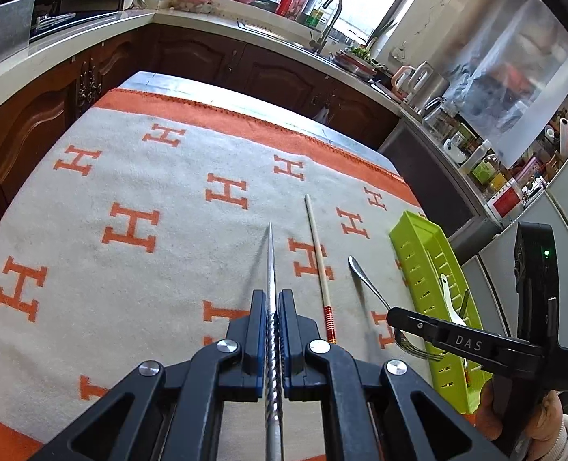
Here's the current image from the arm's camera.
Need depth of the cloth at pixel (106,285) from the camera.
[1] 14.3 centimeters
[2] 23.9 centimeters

1

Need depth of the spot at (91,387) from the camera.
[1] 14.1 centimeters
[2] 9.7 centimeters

2

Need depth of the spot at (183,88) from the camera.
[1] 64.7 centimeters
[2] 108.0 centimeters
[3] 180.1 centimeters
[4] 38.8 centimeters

4

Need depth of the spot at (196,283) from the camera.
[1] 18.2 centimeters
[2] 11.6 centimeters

1

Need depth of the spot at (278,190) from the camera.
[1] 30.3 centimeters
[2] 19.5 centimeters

1

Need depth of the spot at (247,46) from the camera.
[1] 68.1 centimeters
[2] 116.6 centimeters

1

